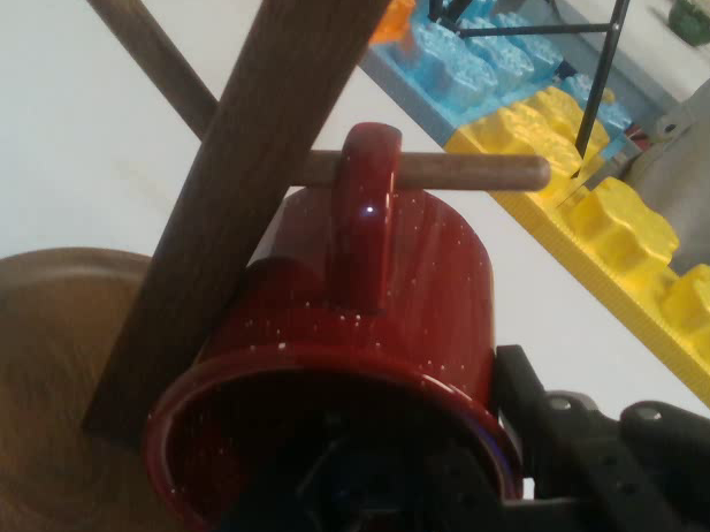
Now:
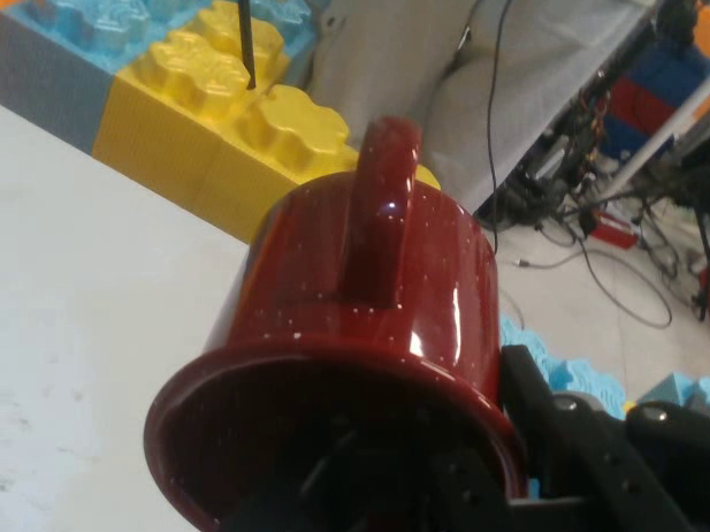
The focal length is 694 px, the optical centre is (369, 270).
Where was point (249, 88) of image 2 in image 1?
[573, 175]
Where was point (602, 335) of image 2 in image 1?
out of view
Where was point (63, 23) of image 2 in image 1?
[422, 70]
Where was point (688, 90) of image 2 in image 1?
out of view
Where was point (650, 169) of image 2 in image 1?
out of view
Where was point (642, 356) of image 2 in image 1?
out of view
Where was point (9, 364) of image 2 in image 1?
hidden
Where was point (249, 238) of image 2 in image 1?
hidden
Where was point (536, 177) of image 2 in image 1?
out of view
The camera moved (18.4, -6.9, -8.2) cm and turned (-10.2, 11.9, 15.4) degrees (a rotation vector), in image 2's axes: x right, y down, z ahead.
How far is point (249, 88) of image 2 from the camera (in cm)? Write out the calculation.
Match in image 1: (573, 175)
Lens distortion: small
Corrected for the turn = (573, 175) rotated by (10.2, -11.9, -15.4) degrees = (381, 18)
Shift in x = 381 − 249 = 132 px
Pixels from centre = 381 − 369 = 12 px
Depth = (focal length × move right − pixels from centre × move ahead) ÷ shift = (694 × 18.4 − 12 × (-8.2)) ÷ 132 = (12769.6 − (-98.4)) ÷ 132 = 12868 ÷ 132 = 97.5 cm
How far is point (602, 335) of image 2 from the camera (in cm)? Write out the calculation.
Match in image 1: out of view, so can't triangulate
Depth by eye ≈ 201.6 cm
